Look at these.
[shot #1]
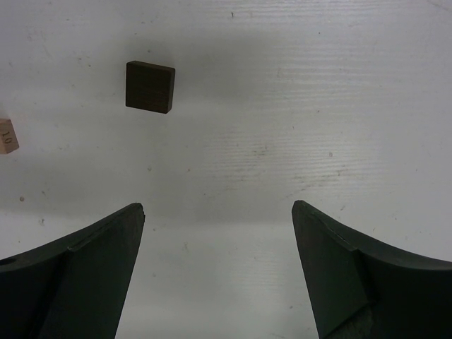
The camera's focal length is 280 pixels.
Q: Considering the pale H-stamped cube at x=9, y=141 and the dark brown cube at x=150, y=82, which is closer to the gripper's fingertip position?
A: The dark brown cube
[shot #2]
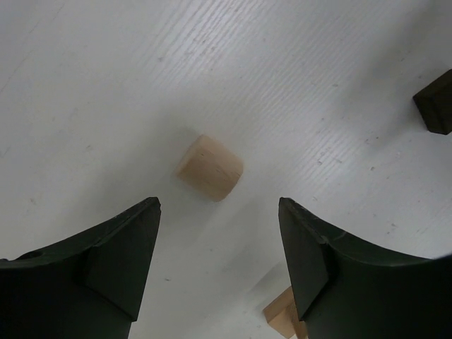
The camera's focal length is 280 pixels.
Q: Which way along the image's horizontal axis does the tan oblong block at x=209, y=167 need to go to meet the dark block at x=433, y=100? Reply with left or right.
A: Right
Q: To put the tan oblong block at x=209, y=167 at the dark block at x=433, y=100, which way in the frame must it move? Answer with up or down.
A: Up
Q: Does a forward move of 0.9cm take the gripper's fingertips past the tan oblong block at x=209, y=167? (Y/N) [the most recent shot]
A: N
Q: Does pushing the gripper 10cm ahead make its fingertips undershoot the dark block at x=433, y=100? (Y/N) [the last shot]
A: N
